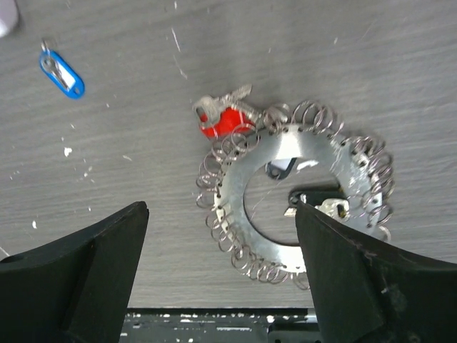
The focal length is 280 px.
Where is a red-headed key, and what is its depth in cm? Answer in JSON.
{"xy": [225, 119], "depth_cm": 23.5}
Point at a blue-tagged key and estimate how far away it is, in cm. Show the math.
Position in the image: (62, 73)
Endpoints: (40, 52), (83, 95)
Size in pixels = √((83 - 40)² + (95 - 52)²) = 61 px
Physical size ≈ 5.2 cm
Distance = focal length × physical size / size in pixels = 280 × 5.2 / 61 = 23.9 cm
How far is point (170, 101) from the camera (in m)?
0.241
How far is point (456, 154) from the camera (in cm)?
21.2
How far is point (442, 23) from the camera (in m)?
0.189
